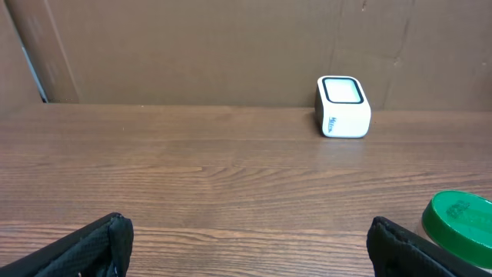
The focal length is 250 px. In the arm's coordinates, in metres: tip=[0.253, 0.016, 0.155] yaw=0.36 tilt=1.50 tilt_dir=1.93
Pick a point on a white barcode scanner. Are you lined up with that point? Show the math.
White barcode scanner: pixel (342, 108)
Where the gripper would land, going straight down: below the image
Offset right in the image ≈ 0.184 m
Offset up in the image ≈ 0.372 m
Image right, in the arm's axes = (cos(yaw), sin(yaw)) = (cos(0.36), sin(0.36)) = (0.936, 0.352)
Image up, in the arm's axes = (-sin(yaw), cos(yaw)) = (-0.352, 0.936)
Move = offset right × image right + offset up × image up = 0.184 × (0.936, 0.352) + 0.372 × (-0.352, 0.936) = (0.041, 0.413) m
Target = tip + move = (0.253, 0.016) + (0.041, 0.413) = (0.294, 0.429) m
Distance to move = √(0.041² + 0.413²) = 0.415 m
Lined up (within 0.02 m)? 0.415 ≥ 0.02, so no
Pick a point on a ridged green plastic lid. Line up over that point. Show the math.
Ridged green plastic lid: pixel (457, 216)
Where the gripper would land, going straight down: below the image
Offset right in the image ≈ 0.184 m
Offset up in the image ≈ 0.086 m
Image right, in the arm's axes = (cos(yaw), sin(yaw)) = (cos(0.36), sin(0.36)) = (0.936, 0.352)
Image up, in the arm's axes = (-sin(yaw), cos(yaw)) = (-0.352, 0.936)
Move = offset right × image right + offset up × image up = 0.184 × (0.936, 0.352) + 0.086 × (-0.352, 0.936) = (0.142, 0.145) m
Target = tip + move = (0.253, 0.016) + (0.142, 0.145) = (0.395, 0.161) m
Distance to move = √(0.142² + 0.145²) = 0.203 m
Lined up already (within 0.02 m)? 0.203 ≥ 0.02, so no
